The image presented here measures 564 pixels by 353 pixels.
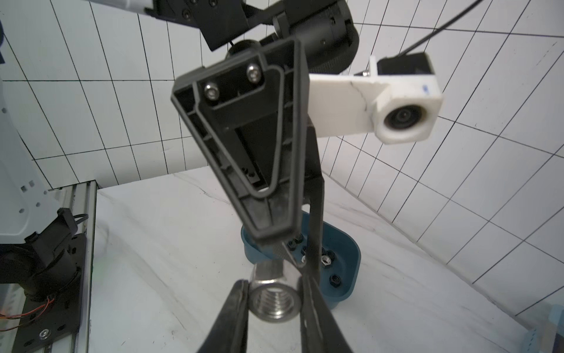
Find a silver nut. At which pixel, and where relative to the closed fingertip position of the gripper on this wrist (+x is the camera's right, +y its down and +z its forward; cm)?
(276, 300), offset (0.0, 0.3, -0.4)

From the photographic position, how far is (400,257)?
0.510m

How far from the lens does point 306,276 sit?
0.093m

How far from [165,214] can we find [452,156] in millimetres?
724

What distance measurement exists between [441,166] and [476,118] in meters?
0.117

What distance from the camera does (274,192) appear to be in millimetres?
80

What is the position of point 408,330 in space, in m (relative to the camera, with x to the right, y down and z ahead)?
(0.255, 0.271, 0.373)

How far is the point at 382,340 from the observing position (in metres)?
0.354

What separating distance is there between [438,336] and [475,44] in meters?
0.538

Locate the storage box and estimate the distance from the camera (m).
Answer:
(346, 253), 0.469 m

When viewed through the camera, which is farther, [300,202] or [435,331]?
[435,331]

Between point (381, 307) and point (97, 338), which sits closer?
point (97, 338)

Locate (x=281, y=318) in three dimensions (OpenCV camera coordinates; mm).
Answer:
(3, 59, 88)

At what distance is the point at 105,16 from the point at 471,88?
0.811 m

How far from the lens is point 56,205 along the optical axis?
1.076 ft

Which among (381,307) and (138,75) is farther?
(138,75)

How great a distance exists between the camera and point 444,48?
1.431 feet

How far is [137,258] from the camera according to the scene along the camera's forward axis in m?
0.417

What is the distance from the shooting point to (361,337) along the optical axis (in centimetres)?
35.3
